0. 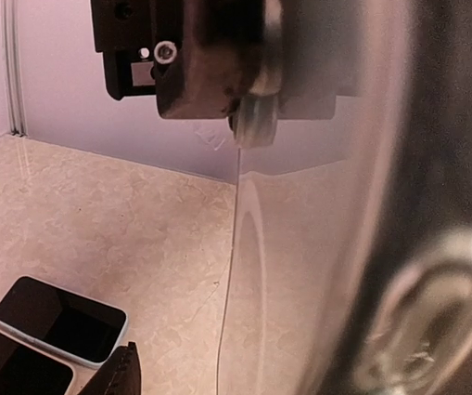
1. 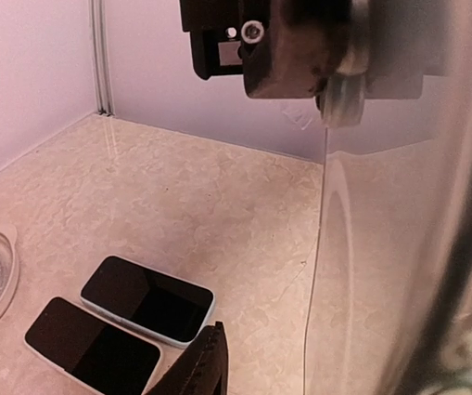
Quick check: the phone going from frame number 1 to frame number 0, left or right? left
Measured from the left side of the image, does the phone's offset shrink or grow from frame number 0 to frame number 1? grow
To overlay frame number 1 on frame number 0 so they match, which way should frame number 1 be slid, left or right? left
